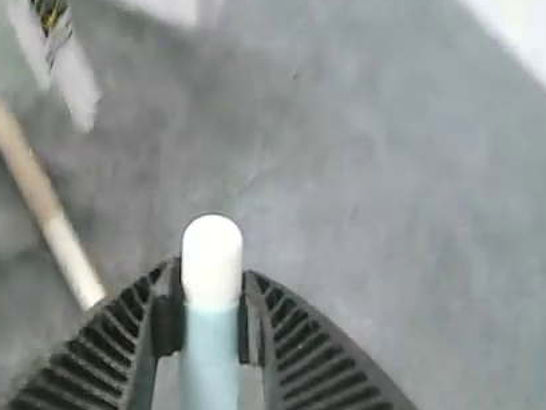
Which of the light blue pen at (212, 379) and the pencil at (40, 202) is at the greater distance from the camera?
The pencil.
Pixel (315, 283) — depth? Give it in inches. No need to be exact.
12 in.
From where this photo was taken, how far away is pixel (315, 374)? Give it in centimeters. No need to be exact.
10 cm.
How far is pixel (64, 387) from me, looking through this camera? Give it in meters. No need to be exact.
0.09 m.
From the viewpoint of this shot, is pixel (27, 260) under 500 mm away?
Yes.
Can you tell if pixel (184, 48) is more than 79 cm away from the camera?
No.
